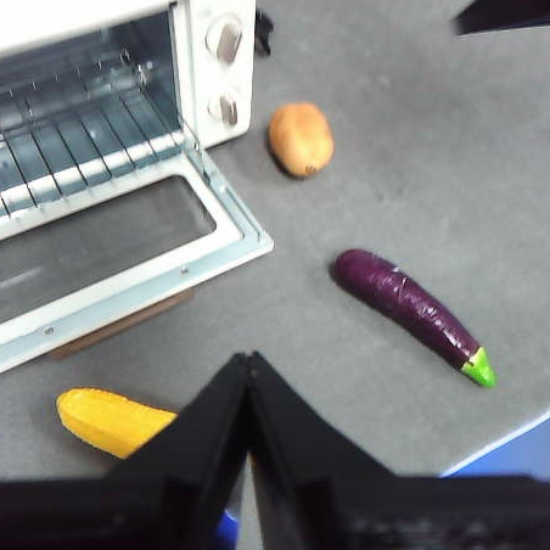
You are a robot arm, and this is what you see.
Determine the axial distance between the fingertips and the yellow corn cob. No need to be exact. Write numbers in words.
twenty-four centimetres
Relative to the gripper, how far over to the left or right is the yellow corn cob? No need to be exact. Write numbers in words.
left: ten centimetres
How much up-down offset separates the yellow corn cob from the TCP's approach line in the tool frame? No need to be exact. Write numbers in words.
down: nineteen centimetres
